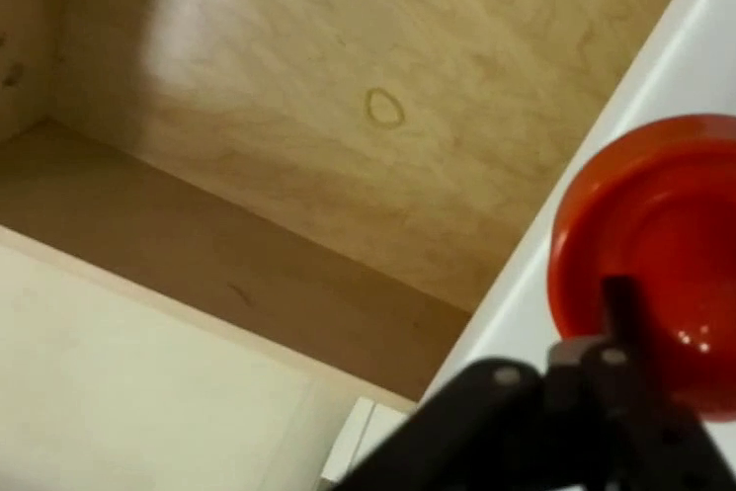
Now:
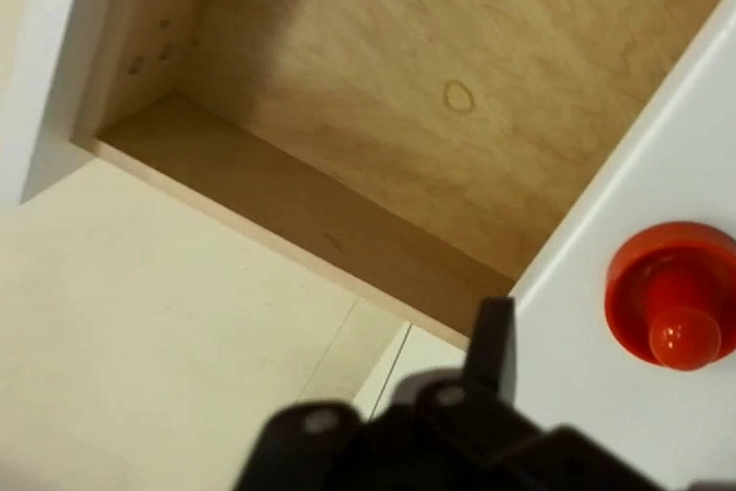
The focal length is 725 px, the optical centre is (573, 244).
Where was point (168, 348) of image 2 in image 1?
[163, 359]
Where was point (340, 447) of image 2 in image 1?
on the gripper
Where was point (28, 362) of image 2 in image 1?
[24, 378]
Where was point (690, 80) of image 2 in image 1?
[634, 101]
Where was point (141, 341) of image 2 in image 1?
[135, 353]
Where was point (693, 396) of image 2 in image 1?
hidden
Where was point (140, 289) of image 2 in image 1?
[128, 301]
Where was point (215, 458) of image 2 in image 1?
[224, 466]
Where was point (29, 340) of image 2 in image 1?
[22, 356]
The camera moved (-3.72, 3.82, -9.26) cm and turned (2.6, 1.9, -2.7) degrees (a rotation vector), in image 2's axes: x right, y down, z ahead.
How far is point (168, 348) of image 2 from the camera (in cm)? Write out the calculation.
Same point in image 1: (163, 359)
Lens distortion: small
Without the rotation = (163, 359) rotated by (-2.6, -1.9, 2.7) degrees = (121, 375)
Shift in x = 121 - 168 = -47 px
Pixels from centre = 121 - 573 = -452 px
Depth = (focal length × move right - pixels from centre × move ahead) / shift = (725 × (-3.72) - (-452) × (-9.26)) / (-47) = (-2697 - 4185.52) / (-47) = -6882.52 / (-47) = 146.4 cm
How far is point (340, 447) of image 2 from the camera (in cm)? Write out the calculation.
Same point in image 1: it moves with the camera, so can't triangulate
Depth by eye ≈ 10.2 cm
